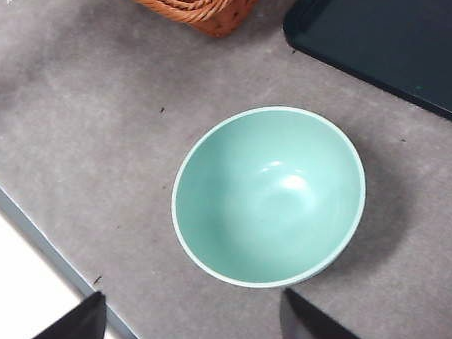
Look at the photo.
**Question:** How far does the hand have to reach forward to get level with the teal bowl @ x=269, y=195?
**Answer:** 20 centimetres.

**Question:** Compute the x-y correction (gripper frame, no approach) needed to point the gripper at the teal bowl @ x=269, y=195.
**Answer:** 6 centimetres right / 5 centimetres down.

